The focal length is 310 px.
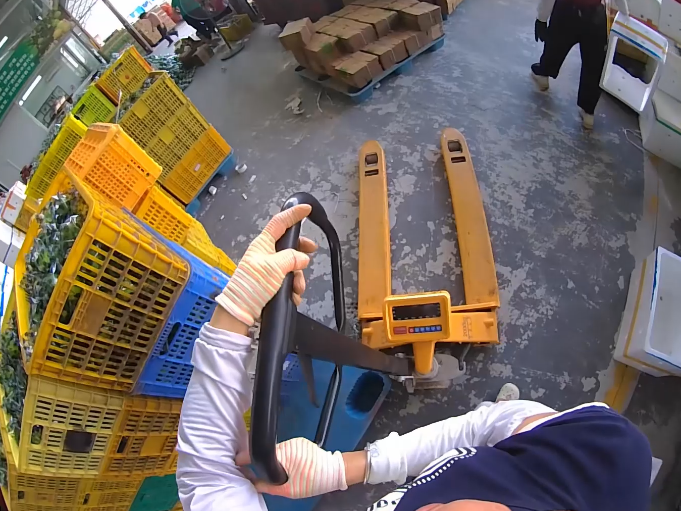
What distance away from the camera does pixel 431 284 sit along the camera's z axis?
1515 mm

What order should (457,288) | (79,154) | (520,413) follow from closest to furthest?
(520,413) → (79,154) → (457,288)

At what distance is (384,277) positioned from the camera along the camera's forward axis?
1529 mm

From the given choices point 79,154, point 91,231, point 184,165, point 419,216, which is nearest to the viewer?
point 91,231

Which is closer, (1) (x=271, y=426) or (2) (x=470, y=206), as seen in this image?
(1) (x=271, y=426)

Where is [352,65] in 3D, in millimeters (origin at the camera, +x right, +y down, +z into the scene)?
(91, -1461, 2078)

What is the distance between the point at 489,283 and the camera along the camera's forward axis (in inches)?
52.62

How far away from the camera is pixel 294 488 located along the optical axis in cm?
29.6

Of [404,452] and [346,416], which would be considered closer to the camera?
[404,452]

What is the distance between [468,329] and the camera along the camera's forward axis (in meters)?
1.146

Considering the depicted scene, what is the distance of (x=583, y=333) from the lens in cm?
114.7

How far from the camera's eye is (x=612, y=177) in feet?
4.415

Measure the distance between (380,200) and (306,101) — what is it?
4.638 feet

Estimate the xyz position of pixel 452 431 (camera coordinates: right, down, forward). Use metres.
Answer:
(0.152, 0.240, 0.352)

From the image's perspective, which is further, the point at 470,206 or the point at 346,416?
the point at 470,206

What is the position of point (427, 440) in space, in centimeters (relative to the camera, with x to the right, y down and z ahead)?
(11.7, 25.0, 35.3)

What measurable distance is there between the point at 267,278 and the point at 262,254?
0.031 meters

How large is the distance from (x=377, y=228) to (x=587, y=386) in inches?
55.36

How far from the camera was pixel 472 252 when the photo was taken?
140.3 centimetres

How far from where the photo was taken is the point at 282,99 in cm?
264.4

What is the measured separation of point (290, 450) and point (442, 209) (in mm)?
1536

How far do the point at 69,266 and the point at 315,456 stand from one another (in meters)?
0.533

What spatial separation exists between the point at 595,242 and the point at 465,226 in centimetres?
78.6
